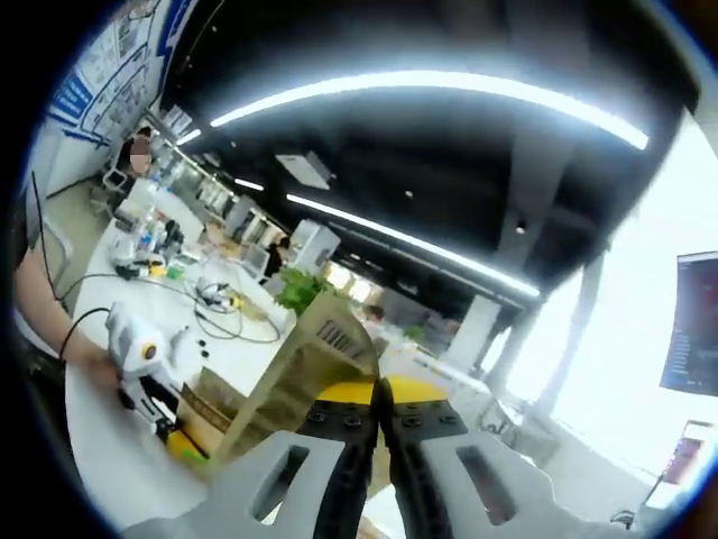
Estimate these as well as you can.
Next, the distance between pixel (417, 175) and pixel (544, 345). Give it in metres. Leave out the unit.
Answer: 3.25
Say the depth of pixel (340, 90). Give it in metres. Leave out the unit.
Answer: 1.74
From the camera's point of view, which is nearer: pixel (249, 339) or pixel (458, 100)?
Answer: pixel (249, 339)
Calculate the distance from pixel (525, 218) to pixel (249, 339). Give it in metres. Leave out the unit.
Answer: 2.93
